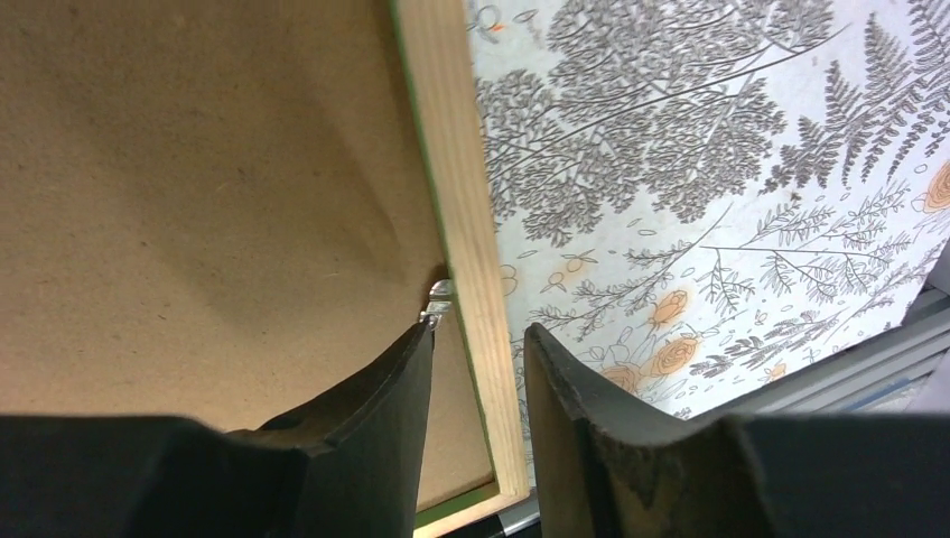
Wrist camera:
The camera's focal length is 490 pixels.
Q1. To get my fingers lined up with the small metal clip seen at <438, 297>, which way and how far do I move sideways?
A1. 1.3cm to the left.

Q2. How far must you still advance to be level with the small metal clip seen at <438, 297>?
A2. Approximately 1.8cm.

